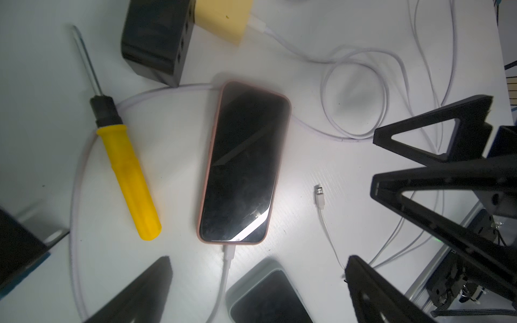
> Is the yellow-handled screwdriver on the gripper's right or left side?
left
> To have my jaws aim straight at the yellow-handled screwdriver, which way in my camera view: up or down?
up
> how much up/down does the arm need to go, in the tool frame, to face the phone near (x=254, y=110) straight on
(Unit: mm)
49 up
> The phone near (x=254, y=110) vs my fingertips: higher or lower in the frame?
higher
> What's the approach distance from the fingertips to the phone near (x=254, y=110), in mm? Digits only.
114
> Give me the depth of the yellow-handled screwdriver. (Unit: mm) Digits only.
136
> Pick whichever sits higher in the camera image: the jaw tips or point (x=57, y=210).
point (x=57, y=210)
